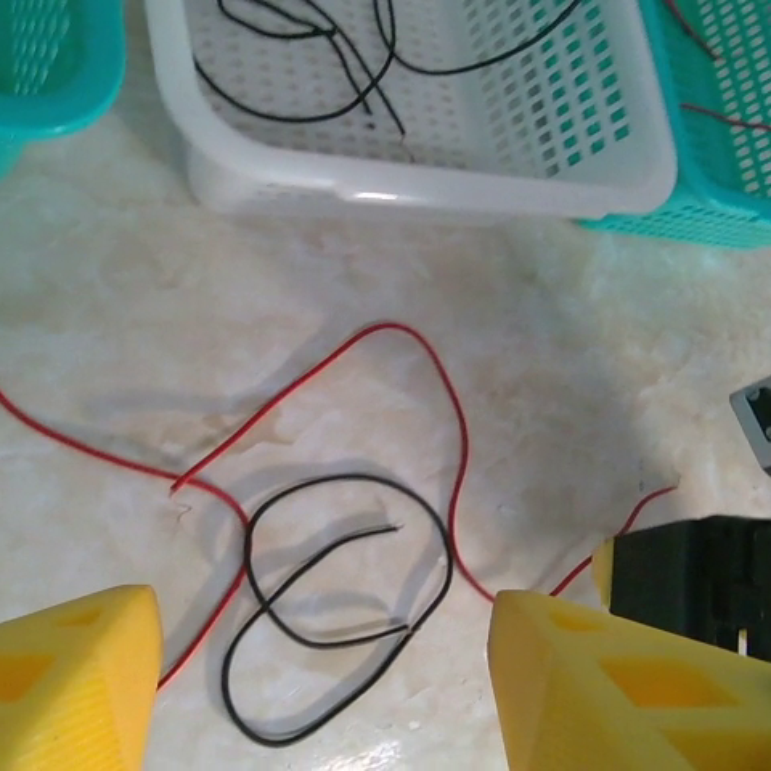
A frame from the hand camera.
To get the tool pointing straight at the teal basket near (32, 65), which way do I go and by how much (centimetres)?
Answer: left by 12 cm, up by 8 cm
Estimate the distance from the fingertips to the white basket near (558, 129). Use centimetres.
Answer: approximately 35 cm
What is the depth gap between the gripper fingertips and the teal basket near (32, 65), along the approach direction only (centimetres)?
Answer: approximately 21 cm
